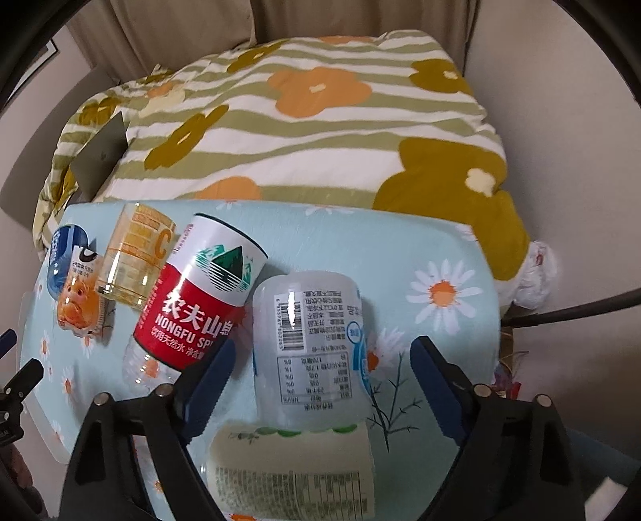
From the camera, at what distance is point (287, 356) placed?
0.103 metres

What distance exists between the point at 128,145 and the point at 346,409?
3.554ft

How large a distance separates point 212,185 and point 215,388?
39.9cm

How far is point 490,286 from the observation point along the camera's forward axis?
0.468 ft

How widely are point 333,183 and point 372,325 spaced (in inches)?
9.05

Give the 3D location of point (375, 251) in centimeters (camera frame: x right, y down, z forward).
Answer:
(4.0, -1.6, 17.6)

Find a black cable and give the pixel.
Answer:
[569,312]

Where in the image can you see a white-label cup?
(311, 349)

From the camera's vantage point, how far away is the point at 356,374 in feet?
0.347

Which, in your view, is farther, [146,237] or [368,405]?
[146,237]

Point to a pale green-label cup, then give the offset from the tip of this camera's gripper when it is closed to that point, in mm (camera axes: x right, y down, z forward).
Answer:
(295, 469), offset (-13, 52, -44)

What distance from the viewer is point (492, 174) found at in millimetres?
260

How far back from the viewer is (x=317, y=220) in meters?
0.191

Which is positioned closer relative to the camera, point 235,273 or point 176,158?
point 235,273

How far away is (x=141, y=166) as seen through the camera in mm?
549

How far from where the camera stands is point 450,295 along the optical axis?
15.5cm

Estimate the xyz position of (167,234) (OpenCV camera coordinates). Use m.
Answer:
(-0.128, -0.032, 0.175)

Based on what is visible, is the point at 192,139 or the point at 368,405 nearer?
the point at 368,405

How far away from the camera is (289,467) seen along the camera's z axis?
3.37 inches

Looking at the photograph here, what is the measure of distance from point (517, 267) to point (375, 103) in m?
0.481
